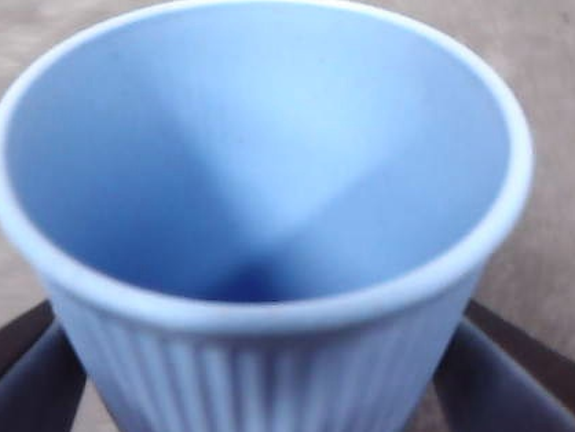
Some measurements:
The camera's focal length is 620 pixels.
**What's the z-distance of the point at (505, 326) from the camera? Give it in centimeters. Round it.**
11 cm

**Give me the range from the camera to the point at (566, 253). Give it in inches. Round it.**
9 in

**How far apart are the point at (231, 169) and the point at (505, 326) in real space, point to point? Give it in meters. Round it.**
0.06 m

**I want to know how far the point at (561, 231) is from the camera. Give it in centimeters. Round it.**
22 cm

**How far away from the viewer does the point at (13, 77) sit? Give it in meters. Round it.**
0.31 m

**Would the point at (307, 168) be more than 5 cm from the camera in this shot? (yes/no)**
yes

